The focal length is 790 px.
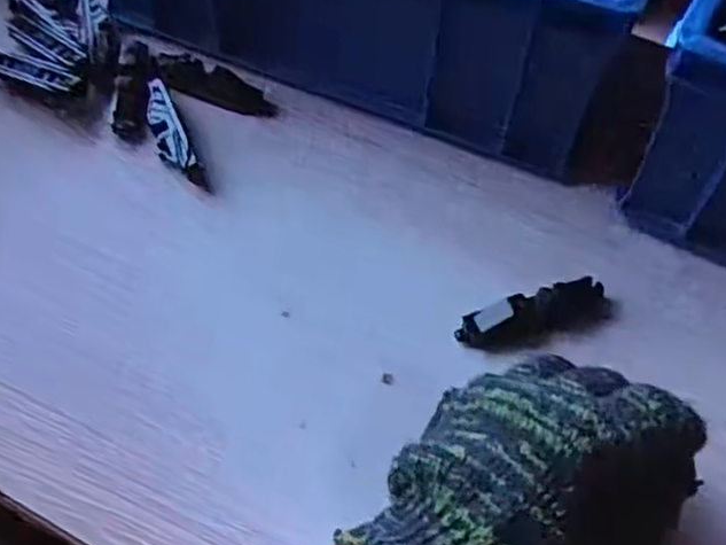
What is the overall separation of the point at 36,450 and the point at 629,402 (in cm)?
27.5

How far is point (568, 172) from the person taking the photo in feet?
1.534

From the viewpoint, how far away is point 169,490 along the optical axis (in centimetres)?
37.5

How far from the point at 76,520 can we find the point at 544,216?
0.297 m

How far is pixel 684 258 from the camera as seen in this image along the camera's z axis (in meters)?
0.449

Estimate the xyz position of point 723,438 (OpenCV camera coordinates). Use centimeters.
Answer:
(17.4, 8.0, 38.6)

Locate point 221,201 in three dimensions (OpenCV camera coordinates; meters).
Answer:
(-0.082, -0.041, 0.460)

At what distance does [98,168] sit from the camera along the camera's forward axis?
479mm

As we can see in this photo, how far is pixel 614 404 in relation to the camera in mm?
307

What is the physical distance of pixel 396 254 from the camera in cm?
44.5

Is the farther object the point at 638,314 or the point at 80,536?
the point at 638,314

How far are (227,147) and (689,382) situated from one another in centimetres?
28.7

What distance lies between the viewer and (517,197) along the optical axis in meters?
0.471

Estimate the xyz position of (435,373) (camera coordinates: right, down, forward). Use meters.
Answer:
(0.037, 0.051, 0.404)

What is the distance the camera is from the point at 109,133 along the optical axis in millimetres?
485

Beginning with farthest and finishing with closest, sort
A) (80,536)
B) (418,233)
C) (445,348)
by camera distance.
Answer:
(418,233) > (445,348) > (80,536)

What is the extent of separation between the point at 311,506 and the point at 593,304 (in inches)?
7.12

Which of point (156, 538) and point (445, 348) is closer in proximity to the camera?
point (156, 538)

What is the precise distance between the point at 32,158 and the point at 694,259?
0.398 m

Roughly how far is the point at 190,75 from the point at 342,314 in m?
0.192

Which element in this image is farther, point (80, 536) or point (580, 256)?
point (580, 256)

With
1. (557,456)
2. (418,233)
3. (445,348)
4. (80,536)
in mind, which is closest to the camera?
(557,456)

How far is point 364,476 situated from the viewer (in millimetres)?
372
